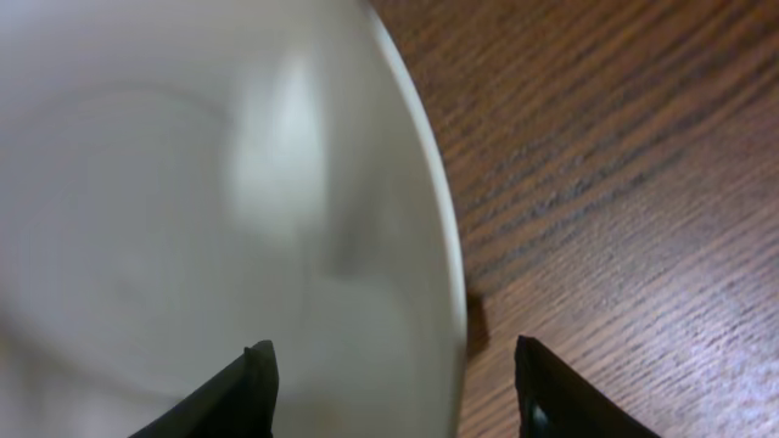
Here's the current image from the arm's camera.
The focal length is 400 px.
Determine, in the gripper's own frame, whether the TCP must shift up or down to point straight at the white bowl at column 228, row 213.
up

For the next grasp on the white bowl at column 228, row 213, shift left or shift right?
left

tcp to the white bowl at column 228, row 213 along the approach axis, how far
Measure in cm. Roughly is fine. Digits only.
4

